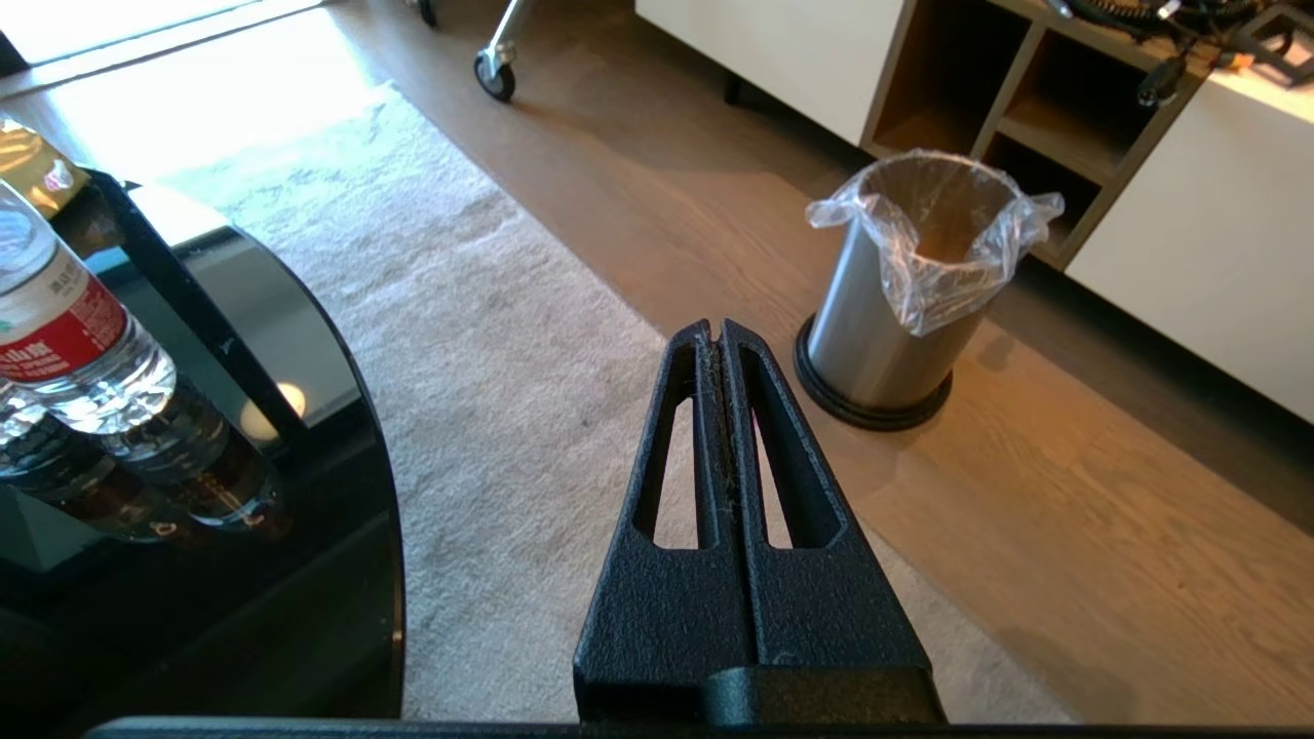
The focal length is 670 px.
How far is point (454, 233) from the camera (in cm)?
115.0
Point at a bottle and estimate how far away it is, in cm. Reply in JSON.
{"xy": [84, 357], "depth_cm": 35.4}
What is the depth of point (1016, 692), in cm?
73.9
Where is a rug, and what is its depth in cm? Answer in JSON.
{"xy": [508, 355], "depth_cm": 99.5}
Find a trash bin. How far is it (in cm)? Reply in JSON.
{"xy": [941, 217], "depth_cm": 84.0}
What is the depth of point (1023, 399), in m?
0.97
